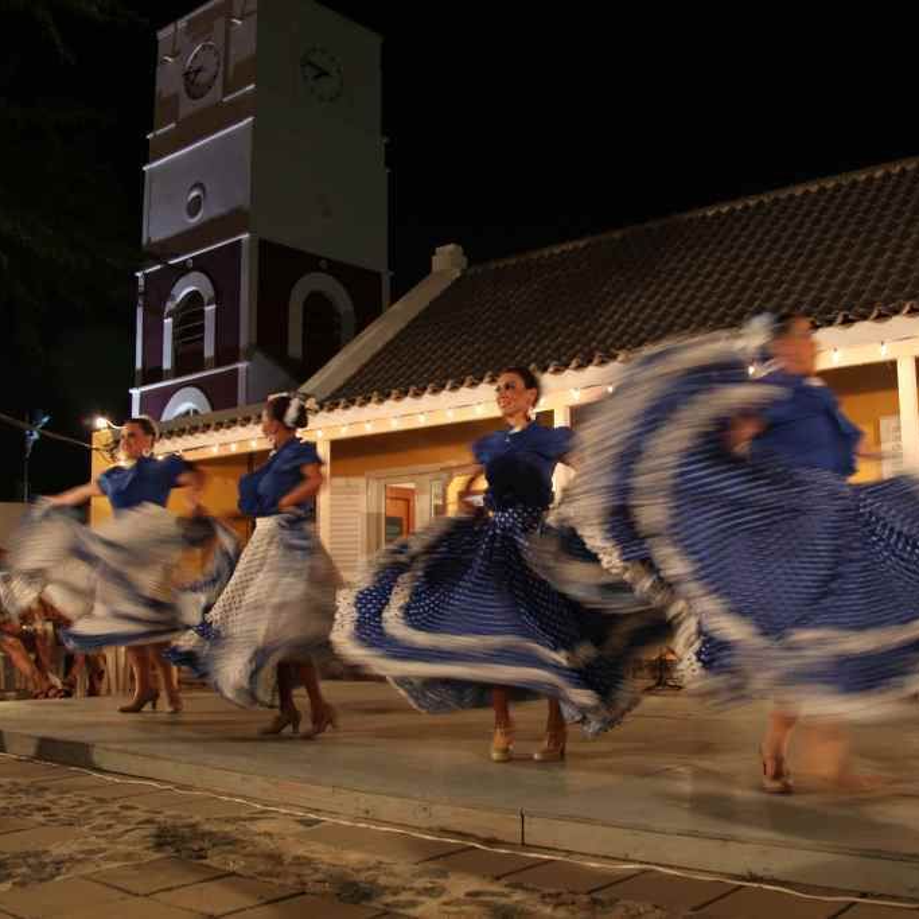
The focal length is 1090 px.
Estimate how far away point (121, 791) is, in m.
4.285
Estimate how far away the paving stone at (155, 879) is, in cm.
296.7
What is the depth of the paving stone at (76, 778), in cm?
456.6
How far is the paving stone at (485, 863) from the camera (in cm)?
307.4
